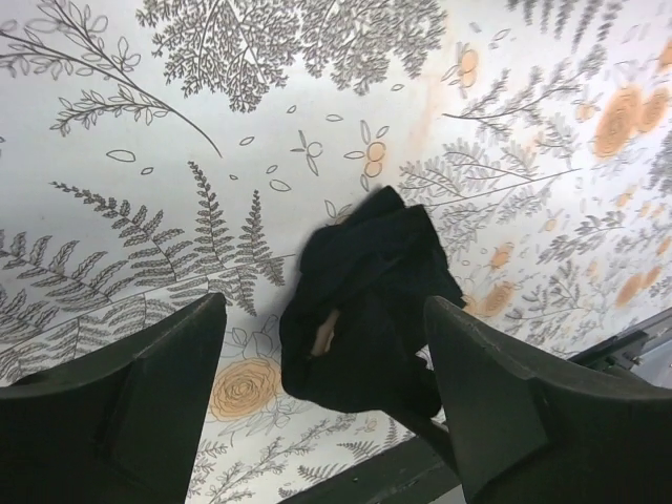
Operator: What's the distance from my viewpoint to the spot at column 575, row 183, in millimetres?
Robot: 280 millimetres
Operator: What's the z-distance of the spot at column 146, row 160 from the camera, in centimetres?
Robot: 14.1 centimetres
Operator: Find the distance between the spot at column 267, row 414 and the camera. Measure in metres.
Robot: 0.229 metres
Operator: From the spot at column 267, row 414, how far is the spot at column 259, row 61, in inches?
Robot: 7.0 inches
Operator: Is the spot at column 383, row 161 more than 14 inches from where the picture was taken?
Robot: no
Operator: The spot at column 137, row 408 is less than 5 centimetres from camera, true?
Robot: no
